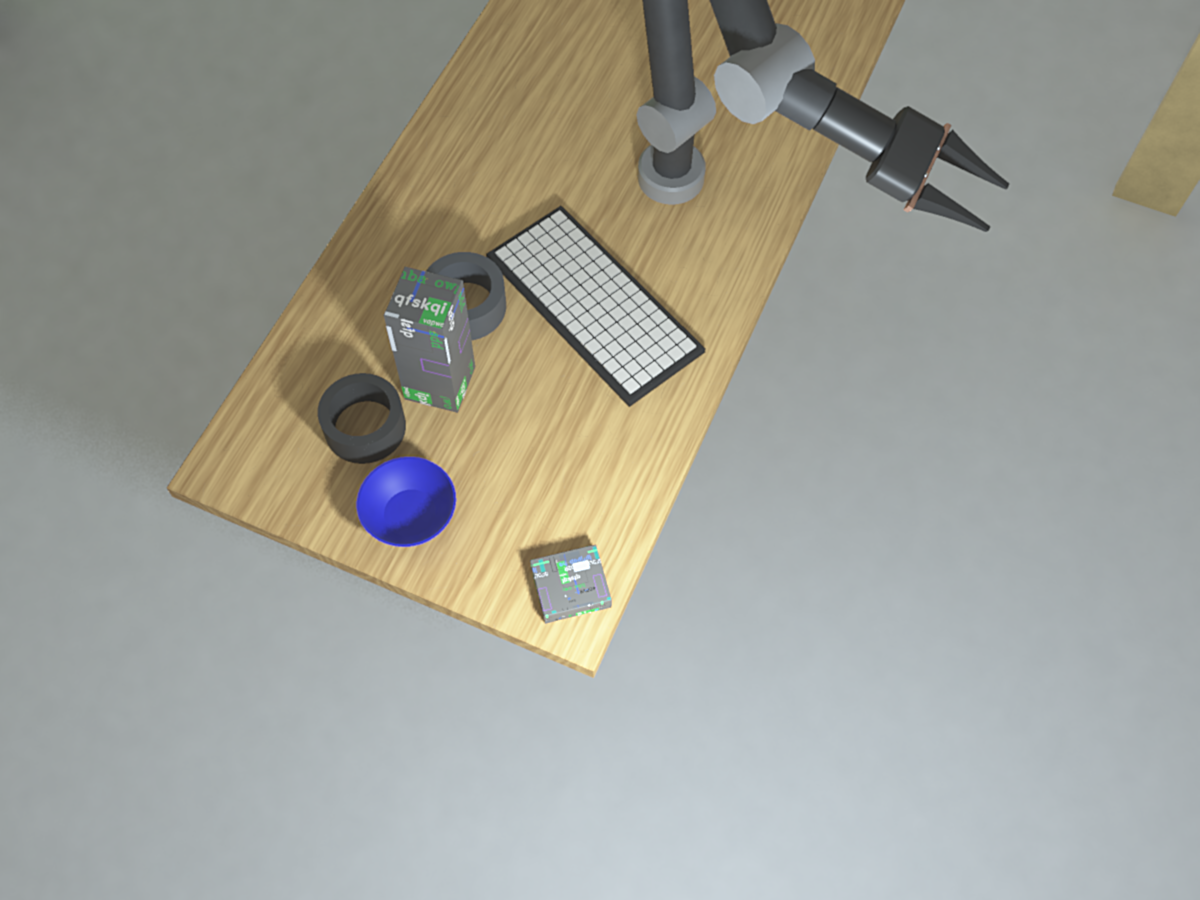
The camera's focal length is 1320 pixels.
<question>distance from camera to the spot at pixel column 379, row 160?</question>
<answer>~2.74 metres</answer>
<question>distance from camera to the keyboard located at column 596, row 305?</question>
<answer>~1.73 metres</answer>
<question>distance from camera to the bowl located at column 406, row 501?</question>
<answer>~1.62 metres</answer>
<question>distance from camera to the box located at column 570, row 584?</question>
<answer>~1.54 metres</answer>
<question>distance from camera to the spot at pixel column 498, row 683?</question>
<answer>~2.22 metres</answer>
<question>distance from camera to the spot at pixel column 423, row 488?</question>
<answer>~1.62 metres</answer>
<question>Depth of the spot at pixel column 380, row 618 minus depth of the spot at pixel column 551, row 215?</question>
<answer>~0.47 metres</answer>
